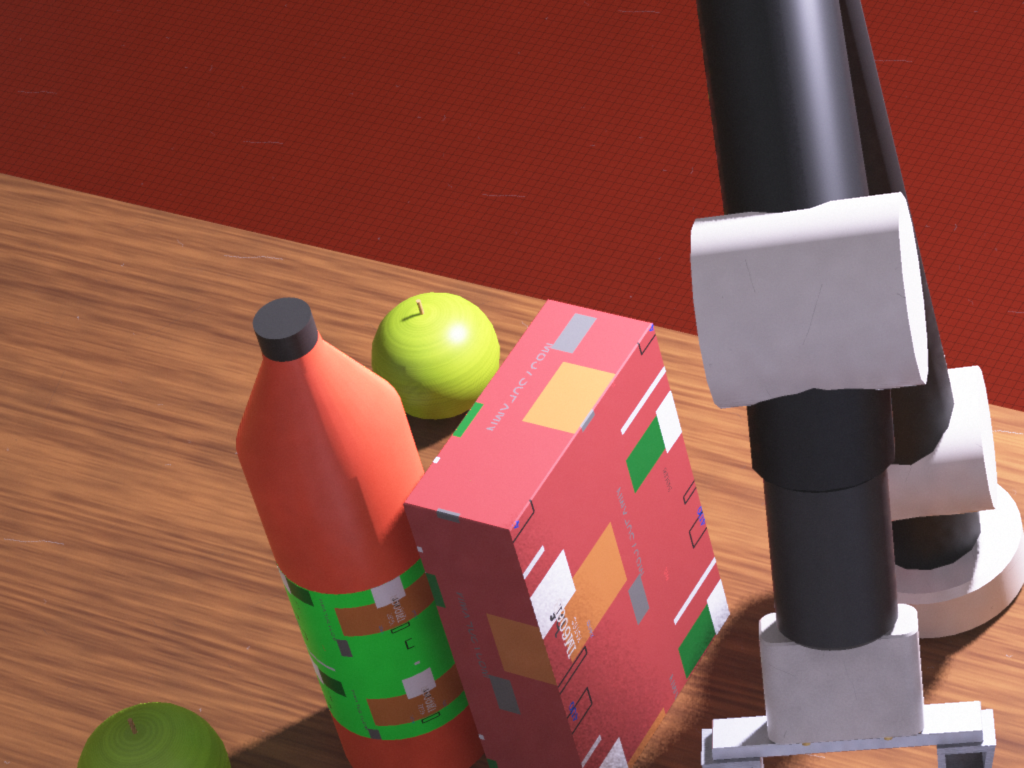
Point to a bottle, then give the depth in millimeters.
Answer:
(351, 546), 2324 millimeters

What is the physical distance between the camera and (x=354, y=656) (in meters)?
2.382

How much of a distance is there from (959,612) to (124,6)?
1868 millimetres

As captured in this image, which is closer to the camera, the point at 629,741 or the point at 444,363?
the point at 629,741

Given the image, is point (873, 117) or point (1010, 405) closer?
point (873, 117)

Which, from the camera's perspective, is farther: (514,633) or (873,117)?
(514,633)

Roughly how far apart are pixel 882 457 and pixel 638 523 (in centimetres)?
55.7

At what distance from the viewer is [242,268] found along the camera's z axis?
2788mm

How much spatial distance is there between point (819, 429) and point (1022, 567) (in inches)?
26.36

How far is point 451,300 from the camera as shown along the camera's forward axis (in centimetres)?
262.9

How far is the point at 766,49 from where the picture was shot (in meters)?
1.854

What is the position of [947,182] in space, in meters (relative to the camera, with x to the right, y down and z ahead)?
(0.357, -0.165, 3.738)

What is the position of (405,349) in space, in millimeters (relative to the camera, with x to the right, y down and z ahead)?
(-61, -20, 2611)

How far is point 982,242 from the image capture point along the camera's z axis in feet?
12.067

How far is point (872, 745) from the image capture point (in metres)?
1.892

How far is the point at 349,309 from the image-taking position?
2740 millimetres

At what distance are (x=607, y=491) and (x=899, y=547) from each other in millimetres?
186

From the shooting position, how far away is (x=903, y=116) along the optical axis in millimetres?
3808
